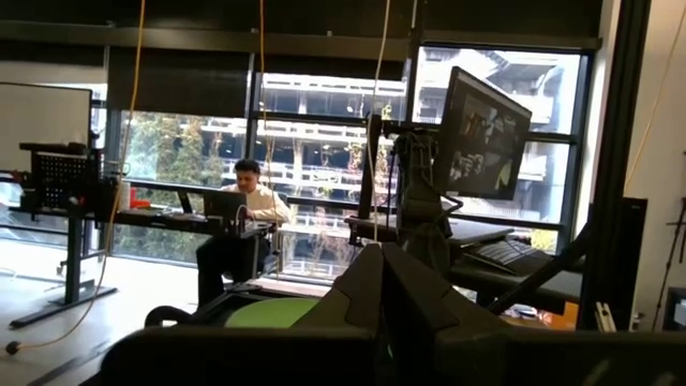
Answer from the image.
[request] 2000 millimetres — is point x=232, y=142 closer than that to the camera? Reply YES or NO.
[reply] NO
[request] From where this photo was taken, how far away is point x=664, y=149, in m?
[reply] Approx. 2.688 metres
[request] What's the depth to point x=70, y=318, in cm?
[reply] Approx. 226.2 centimetres
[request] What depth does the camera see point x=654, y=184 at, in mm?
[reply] Approx. 2714 millimetres
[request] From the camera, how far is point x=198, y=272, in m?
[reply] Approx. 2.588 metres
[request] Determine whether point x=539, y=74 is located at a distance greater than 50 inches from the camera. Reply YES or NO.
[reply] YES
